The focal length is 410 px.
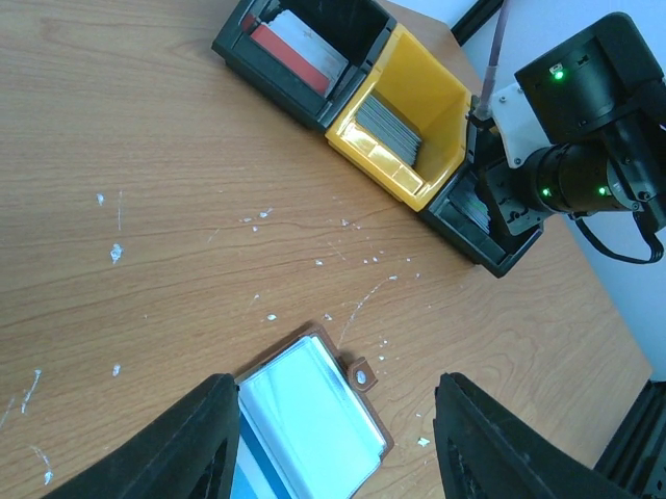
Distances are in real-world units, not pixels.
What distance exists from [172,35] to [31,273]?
0.801ft

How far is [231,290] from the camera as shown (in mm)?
281

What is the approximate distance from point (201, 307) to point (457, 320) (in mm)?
255

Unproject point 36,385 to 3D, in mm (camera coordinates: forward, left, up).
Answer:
(198, 144, -66)

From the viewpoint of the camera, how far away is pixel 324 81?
0.416 m

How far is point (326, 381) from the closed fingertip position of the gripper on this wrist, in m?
0.191

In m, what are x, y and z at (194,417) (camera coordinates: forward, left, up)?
(0.072, 0.024, -0.030)

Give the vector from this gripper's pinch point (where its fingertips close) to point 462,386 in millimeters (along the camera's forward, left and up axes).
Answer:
(-12, -26, 7)

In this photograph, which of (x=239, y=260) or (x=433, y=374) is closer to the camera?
(x=239, y=260)

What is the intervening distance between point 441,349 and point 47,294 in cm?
30.7

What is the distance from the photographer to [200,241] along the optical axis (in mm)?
284

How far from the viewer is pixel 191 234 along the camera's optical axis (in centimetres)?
28.2

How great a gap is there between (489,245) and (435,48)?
0.435 m

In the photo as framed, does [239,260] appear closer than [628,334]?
Yes

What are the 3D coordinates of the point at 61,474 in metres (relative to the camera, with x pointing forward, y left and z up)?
(0.189, 0.126, -0.105)

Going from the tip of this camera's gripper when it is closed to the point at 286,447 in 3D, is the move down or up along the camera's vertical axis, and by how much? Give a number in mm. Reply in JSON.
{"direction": "down", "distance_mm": 83}

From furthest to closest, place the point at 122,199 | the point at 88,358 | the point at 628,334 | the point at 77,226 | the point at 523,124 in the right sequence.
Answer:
the point at 628,334 > the point at 523,124 > the point at 122,199 > the point at 77,226 > the point at 88,358

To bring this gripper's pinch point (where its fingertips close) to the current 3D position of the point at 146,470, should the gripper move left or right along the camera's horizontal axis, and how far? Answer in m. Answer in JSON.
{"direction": "left", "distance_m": 0.027}

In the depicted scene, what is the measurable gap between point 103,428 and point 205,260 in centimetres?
11.6

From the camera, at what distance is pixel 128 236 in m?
0.257

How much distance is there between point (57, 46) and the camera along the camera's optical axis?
287 millimetres

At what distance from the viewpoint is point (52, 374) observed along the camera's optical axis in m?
0.204

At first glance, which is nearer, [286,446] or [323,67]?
[286,446]

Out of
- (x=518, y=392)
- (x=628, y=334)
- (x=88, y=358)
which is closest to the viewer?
(x=88, y=358)

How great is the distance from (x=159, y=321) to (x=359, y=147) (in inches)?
9.15

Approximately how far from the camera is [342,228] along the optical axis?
370 millimetres

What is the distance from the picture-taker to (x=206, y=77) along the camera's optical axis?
1.166ft
